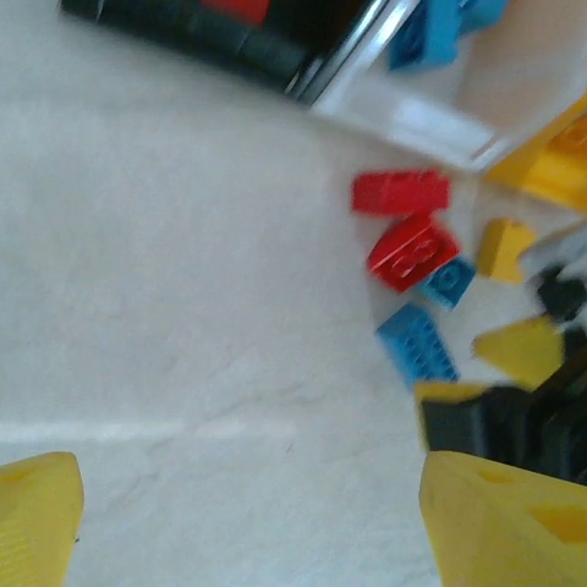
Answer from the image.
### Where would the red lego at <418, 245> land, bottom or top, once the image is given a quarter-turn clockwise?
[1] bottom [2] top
1

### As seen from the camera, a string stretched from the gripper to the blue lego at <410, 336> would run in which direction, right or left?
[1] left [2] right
2

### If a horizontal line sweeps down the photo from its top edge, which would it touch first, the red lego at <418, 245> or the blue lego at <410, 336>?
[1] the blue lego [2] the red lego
2

